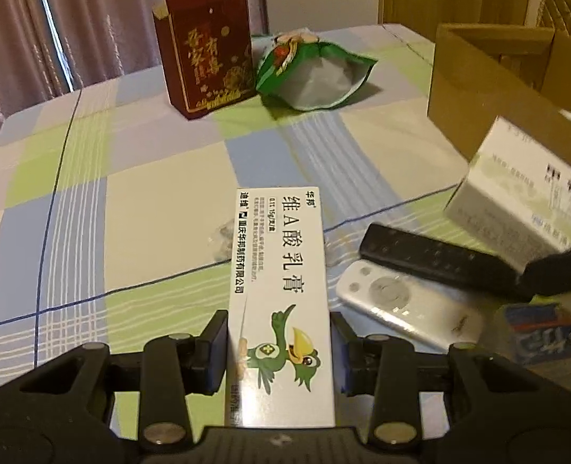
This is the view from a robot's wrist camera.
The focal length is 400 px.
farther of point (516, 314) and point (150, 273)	Point (150, 273).
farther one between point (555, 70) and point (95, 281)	Point (555, 70).
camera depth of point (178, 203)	14.6 inches.
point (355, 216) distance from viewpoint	13.7 inches.
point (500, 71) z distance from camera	11.4 inches.
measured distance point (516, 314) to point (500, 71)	8.2 inches.
